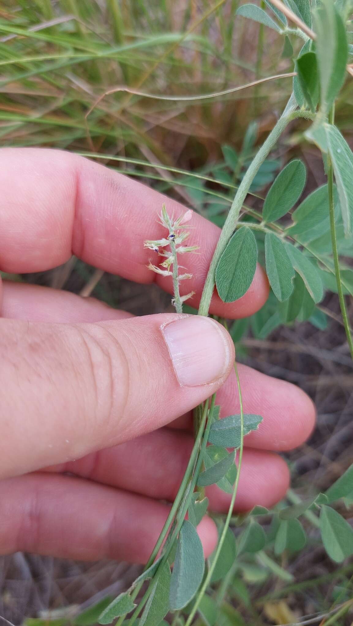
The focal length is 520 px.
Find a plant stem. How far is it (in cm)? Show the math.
Location: (239, 204)
Edge pixels: (198, 313), (292, 95)
Size in pixels = sqrt((292 - 198)**2 + (313 - 95)**2) = 237 px
Actual size ~ 5.9 cm
Distance = focal length * actual size / size in pixels = 520 * 5.9 / 237 = 12.9 cm
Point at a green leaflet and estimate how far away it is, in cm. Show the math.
Location: (186, 567)
Edge pixels: (180, 608), (190, 522)
Size in pixels = sqrt((190 - 180)**2 + (608 - 522)**2) = 87 px
Actual size ~ 1.8 cm
Distance = focal length * actual size / size in pixels = 520 * 1.8 / 87 = 10.8 cm
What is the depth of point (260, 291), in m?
0.154
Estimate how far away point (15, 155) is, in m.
0.157
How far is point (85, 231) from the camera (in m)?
0.174
